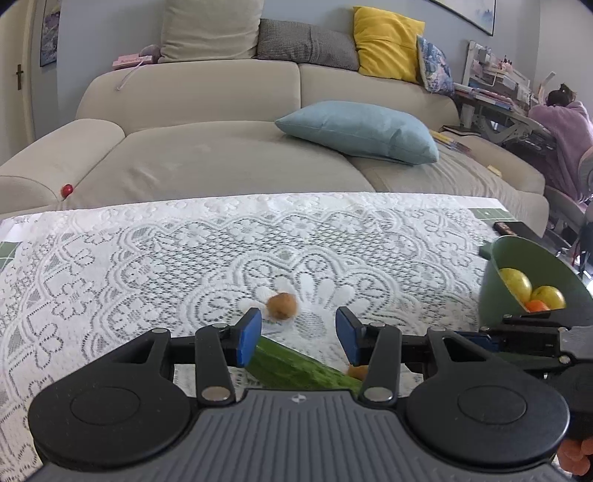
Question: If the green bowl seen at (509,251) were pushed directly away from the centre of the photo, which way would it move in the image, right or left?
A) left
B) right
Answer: B)

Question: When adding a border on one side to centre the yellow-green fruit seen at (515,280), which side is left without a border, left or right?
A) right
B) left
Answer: B)

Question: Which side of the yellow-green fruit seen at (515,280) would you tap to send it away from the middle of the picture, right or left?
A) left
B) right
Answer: A)

